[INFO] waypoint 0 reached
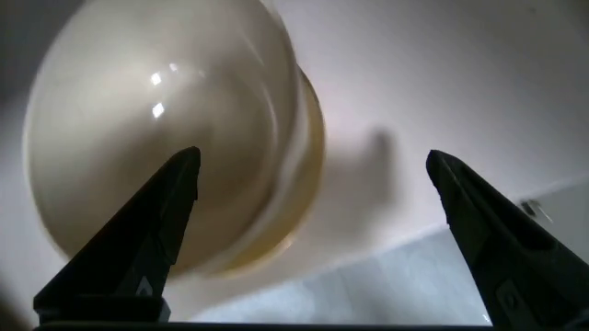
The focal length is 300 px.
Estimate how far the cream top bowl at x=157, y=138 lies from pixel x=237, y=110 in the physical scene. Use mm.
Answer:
53 millimeters.
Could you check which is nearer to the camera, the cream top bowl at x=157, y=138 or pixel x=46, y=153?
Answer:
Pixel x=46, y=153.
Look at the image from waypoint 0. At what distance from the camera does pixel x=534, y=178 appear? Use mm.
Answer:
161 millimeters.
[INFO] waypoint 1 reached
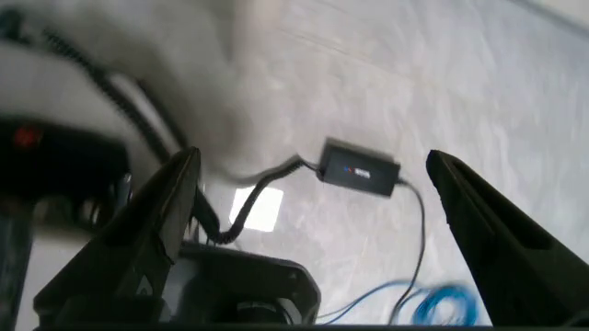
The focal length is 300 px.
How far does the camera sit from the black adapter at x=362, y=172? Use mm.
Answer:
803 millimeters.
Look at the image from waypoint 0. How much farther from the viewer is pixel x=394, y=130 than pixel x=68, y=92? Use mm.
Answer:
32 millimeters.
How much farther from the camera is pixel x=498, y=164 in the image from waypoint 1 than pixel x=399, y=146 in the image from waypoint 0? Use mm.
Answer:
733 millimeters.
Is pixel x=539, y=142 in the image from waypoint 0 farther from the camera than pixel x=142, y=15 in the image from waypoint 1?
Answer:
No.
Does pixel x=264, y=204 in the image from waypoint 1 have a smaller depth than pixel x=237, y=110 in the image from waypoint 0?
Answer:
No.
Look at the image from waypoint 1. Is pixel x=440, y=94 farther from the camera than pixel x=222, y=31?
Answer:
Yes.
